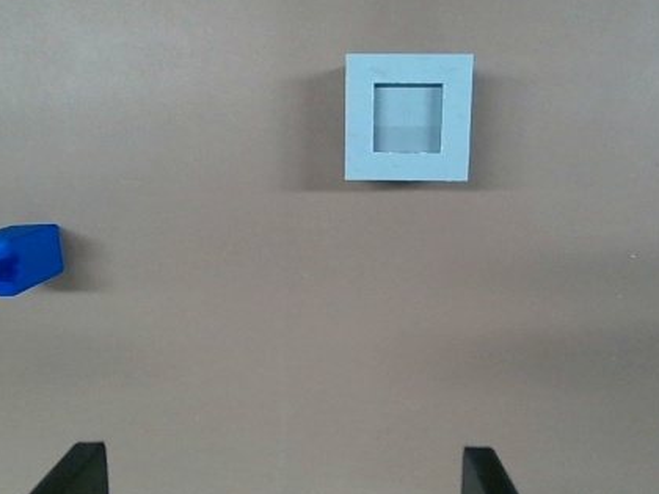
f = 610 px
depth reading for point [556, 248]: 527 millimeters
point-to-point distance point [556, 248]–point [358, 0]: 271 millimeters
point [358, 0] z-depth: 497 millimeters
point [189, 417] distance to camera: 578 millimeters
